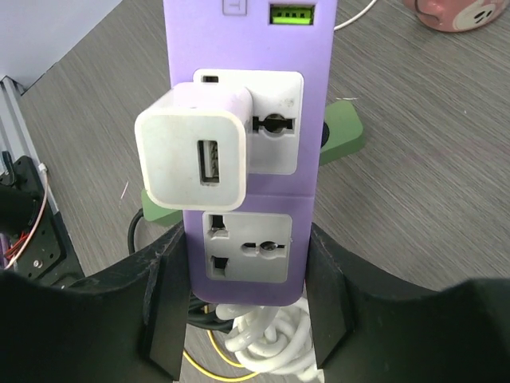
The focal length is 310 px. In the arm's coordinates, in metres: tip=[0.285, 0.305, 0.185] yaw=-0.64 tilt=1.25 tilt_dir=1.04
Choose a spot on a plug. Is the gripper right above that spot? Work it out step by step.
Plug: at (194, 133)
Where the gripper would land: (250, 228)
Offset right in the image ≈ 0.014 m (as if seen from straight overhead; perspective puts the point's pixel left of the landing spot)
Offset up in the image ≈ 0.004 m
Image right, in the arm's axes = (cos(yaw), sin(yaw)) = (cos(-0.64), sin(-0.64)) = (0.802, -0.597)
Image up, in the arm's axes = (-sin(yaw), cos(yaw)) = (0.597, 0.802)
Move = offset right × image right + offset up × image up = 0.014 × (0.802, -0.597) + 0.004 × (0.597, 0.802) = (0.014, -0.005) m
Target = tip + move = (0.285, 0.305) + (0.014, -0.005) = (0.299, 0.300) m
Distance to move = √(0.014² + (-0.005)²) = 0.015 m
Lined up (within 0.02 m)? 0.015 < 0.02, so yes
